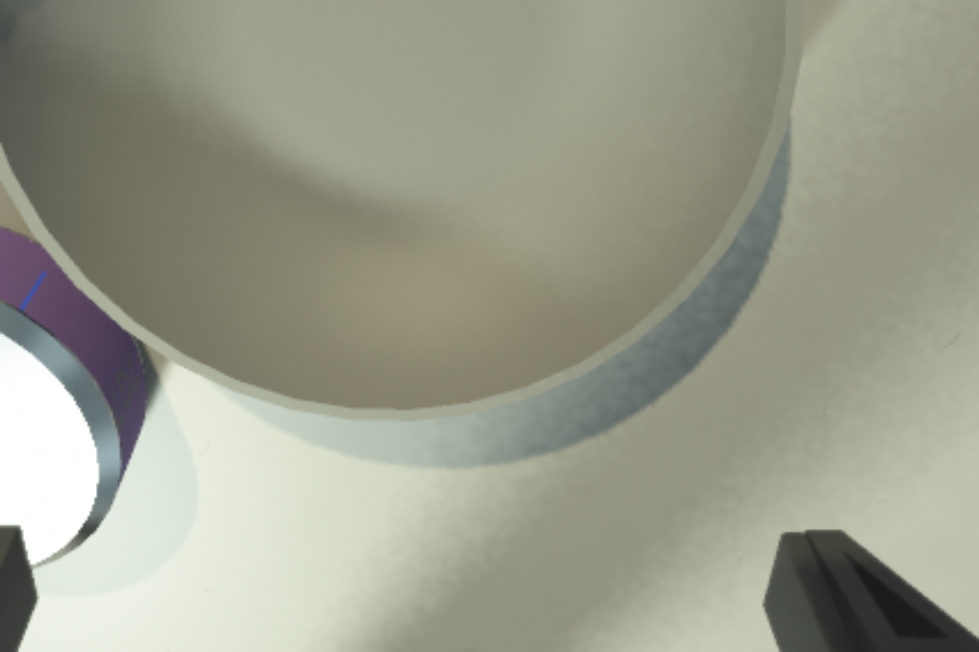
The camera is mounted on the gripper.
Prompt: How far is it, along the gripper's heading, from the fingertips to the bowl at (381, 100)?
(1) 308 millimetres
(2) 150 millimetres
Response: 2

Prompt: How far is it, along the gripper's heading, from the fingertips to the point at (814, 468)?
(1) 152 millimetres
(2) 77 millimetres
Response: 1

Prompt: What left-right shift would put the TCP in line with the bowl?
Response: left by 6 millimetres

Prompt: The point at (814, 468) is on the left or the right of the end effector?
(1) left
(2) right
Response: 2

